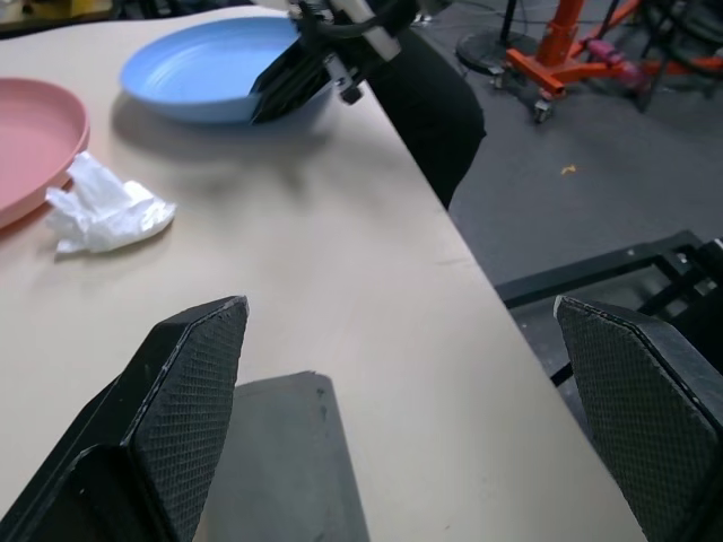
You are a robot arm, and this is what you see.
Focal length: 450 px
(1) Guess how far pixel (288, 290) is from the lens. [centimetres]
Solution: 26.9 centimetres
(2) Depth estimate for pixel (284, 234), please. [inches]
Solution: 11.8 inches
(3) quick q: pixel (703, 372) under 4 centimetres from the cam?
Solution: No
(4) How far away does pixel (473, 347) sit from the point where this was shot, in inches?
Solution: 9.7 inches
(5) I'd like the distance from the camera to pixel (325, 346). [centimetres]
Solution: 24.4 centimetres
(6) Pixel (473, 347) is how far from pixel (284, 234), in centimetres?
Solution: 14.3 centimetres
